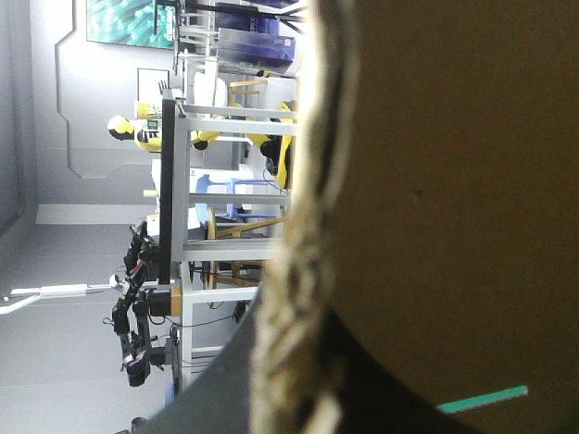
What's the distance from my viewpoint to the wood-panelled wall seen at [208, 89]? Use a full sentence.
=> This image doesn't seem to have a wood-panelled wall in it.
